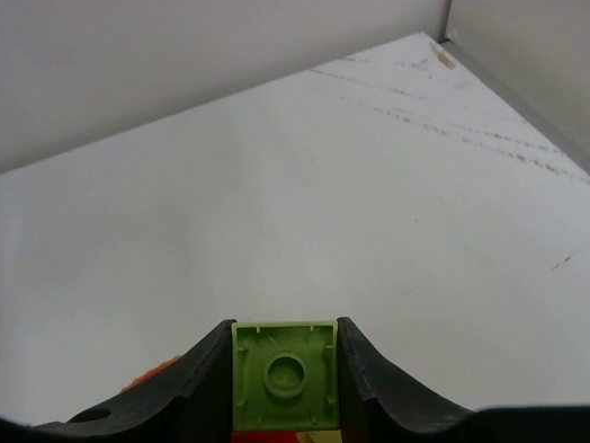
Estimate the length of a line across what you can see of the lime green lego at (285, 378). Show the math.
Actual size ≈ 3.0 cm
Edge pixels: (284, 323), (286, 430)
Size in pixels = √((286 − 284)² + (430 − 323)²) = 107 px
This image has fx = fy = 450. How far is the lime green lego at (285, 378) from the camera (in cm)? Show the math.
Depth = focal length × actual size / size in pixels = 450 × 3.0 / 107 = 12.6 cm
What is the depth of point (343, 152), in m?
0.368
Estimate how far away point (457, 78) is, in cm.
40.6
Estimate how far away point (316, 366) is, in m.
0.129
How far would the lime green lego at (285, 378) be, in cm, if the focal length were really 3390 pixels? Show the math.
Depth = focal length × actual size / size in pixels = 3390 × 3.0 / 107 = 95.0 cm
